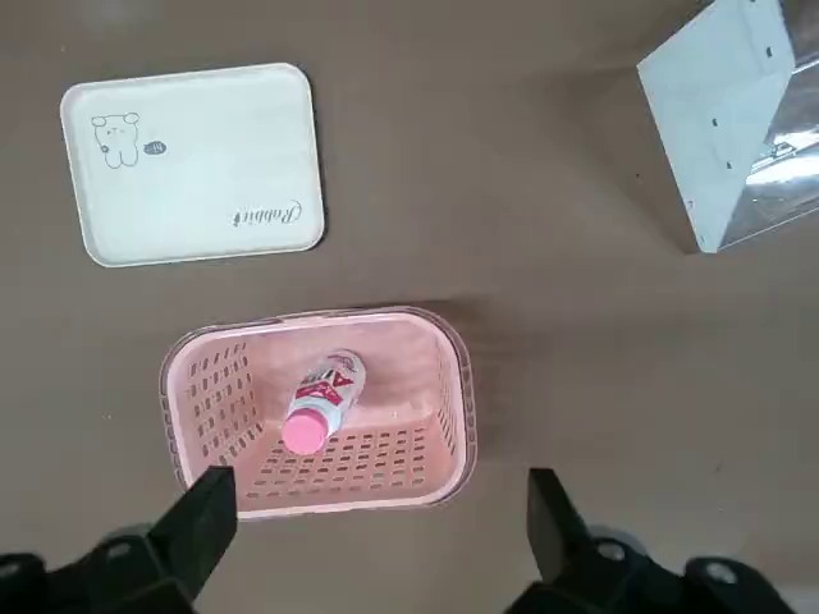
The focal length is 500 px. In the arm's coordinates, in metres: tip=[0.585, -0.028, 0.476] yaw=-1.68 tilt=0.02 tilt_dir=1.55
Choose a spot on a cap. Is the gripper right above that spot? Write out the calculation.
Cap: at (305, 431)
Spot straight below the gripper: (416, 326)
Offset right in the image ≈ -0.099 m
Offset up in the image ≈ -0.090 m
Image right, in the arm's axes = (cos(yaw), sin(yaw)) = (cos(-1.68), sin(-1.68)) = (-0.109, -0.994)
Image up, in the arm's axes = (-sin(yaw), cos(yaw)) = (0.994, -0.109)
Move = offset right × image right + offset up × image up = -0.099 × (-0.109, -0.994) + (-0.090) × (0.994, -0.109) = (-0.079, 0.108) m
Target = tip + move = (0.585, -0.028) + (-0.079, 0.108) = (0.506, 0.080) m
Distance to move = √((-0.079)² + 0.108²) = 0.134 m
Lined up (within 0.02 m)? 0.134 ≥ 0.02, so no
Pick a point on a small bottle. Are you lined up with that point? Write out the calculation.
Small bottle: at (325, 395)
Spot straight below the gripper: (416, 326)
Offset right in the image ≈ -0.089 m
Offset up in the image ≈ -0.071 m
Image right, in the arm's axes = (cos(yaw), sin(yaw)) = (cos(-1.68), sin(-1.68)) = (-0.109, -0.994)
Image up, in the arm's axes = (-sin(yaw), cos(yaw)) = (0.994, -0.109)
Move = offset right × image right + offset up × image up = -0.089 × (-0.109, -0.994) + (-0.071) × (0.994, -0.109) = (-0.061, 0.096) m
Target = tip + move = (0.585, -0.028) + (-0.061, 0.096) = (0.524, 0.068) m
Distance to move = √((-0.061)² + 0.096²) = 0.114 m
Lined up (within 0.02 m)? 0.114 ≥ 0.02, so no
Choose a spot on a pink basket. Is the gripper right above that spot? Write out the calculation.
Pink basket: at (405, 447)
Spot straight below the gripper: (416, 326)
Offset right in the image ≈ -0.018 m
Offset up in the image ≈ -0.164 m
Image right, in the arm's axes = (cos(yaw), sin(yaw)) = (cos(-1.68), sin(-1.68)) = (-0.109, -0.994)
Image up, in the arm's axes = (-sin(yaw), cos(yaw)) = (0.994, -0.109)
Move = offset right × image right + offset up × image up = -0.018 × (-0.109, -0.994) + (-0.164) × (0.994, -0.109) = (-0.161, 0.036) m
Target = tip + move = (0.585, -0.028) + (-0.161, 0.036) = (0.424, 0.008) m
Distance to move = √((-0.161)² + 0.036²) = 0.165 m
Lined up (within 0.02 m)? 0.165 ≥ 0.02, so no
